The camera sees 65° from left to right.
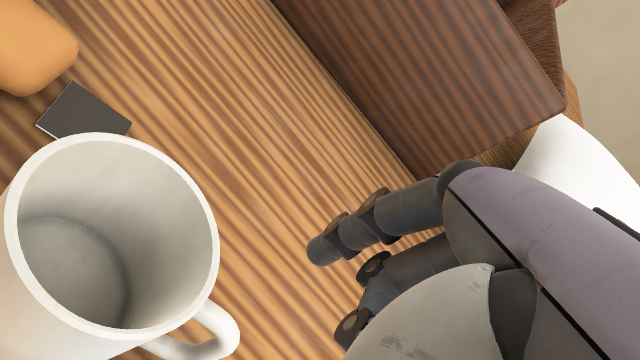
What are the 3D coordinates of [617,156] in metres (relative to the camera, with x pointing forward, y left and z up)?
(3.098, -1.830, 0.145)

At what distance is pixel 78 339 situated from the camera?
18.2cm

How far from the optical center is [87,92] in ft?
1.050

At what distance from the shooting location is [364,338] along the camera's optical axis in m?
0.086

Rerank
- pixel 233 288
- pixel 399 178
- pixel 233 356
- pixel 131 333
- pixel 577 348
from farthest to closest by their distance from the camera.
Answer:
pixel 399 178, pixel 233 288, pixel 233 356, pixel 131 333, pixel 577 348

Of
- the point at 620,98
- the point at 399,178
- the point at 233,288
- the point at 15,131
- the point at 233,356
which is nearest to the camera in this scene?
the point at 15,131

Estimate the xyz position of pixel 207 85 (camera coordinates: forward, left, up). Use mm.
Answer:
(408, 91, 77)

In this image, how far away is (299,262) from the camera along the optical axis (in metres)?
0.396

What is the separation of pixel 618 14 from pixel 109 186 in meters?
3.093

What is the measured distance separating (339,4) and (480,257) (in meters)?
0.460

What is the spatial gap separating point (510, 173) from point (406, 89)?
44.3 centimetres

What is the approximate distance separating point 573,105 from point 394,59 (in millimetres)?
1277

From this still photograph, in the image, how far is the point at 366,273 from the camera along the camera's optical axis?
0.153 metres

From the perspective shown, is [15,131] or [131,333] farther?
[15,131]

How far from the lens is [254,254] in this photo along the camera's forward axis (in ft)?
1.200

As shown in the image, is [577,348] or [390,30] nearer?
[577,348]

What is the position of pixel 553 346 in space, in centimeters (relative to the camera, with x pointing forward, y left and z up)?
(6.6, -3.1, -2.2)

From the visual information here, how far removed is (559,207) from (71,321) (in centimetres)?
16.0

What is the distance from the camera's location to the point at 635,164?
308.8 centimetres

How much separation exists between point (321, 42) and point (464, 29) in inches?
5.81

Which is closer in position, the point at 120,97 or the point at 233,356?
the point at 233,356

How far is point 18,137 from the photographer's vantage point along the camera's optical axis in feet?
0.916

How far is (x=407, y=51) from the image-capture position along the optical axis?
513 mm
